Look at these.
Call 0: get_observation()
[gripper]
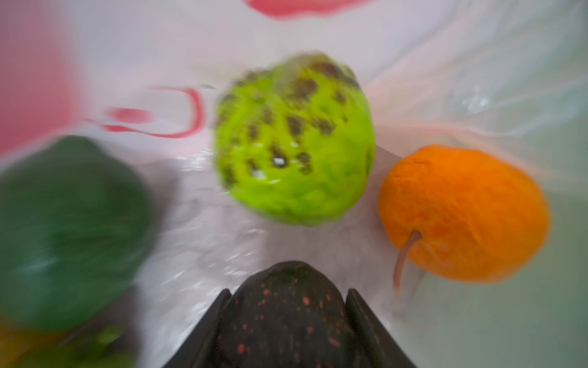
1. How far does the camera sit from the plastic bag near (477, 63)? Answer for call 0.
approximately 14.3 cm
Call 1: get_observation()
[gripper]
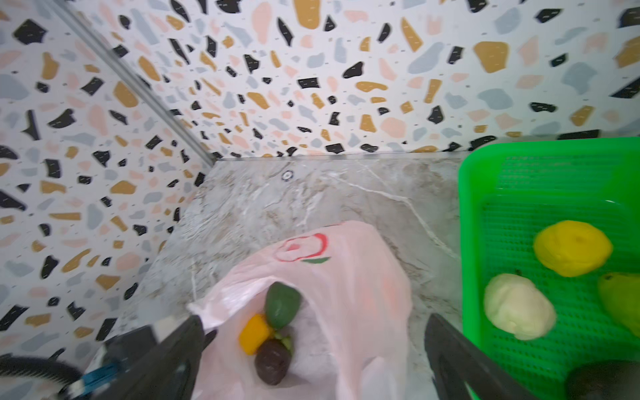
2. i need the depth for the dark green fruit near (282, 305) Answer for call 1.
approximately 40.7 cm
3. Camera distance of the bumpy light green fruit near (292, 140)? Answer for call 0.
approximately 6.8 cm
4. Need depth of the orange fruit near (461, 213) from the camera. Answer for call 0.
approximately 8.2 cm
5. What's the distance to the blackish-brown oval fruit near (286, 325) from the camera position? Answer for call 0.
approximately 6.3 cm
